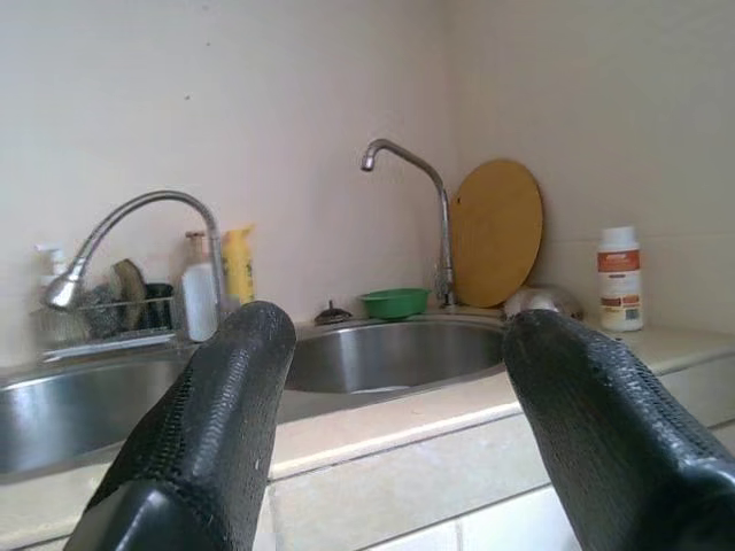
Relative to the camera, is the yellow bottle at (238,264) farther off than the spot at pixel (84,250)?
Yep.
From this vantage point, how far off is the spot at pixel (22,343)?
0.772m.
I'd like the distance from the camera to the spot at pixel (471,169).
0.990m.
